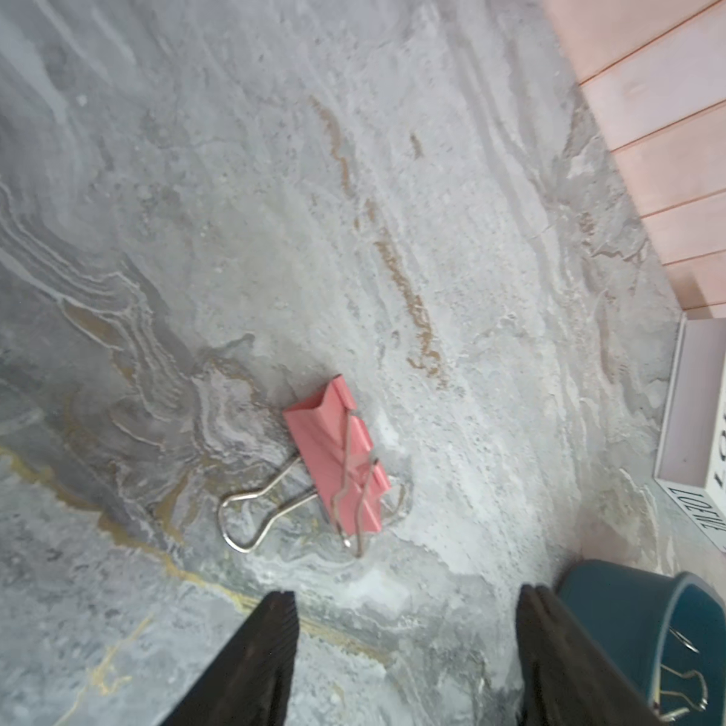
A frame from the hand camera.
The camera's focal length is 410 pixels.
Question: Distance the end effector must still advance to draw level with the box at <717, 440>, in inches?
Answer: About 9.1 in, forward only.

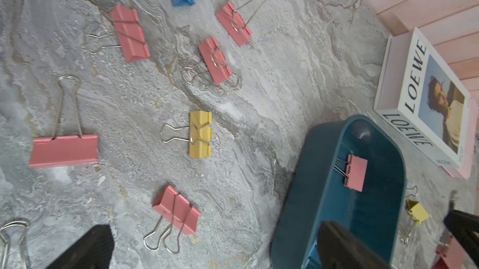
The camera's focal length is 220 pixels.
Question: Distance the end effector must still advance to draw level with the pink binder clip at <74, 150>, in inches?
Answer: About 3.9 in, forward only.

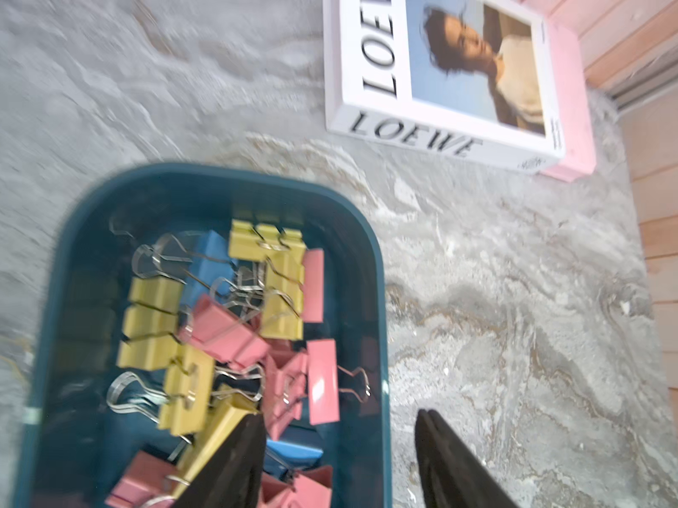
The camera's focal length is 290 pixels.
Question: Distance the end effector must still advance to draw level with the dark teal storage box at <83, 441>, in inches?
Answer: About 1.1 in, forward only.

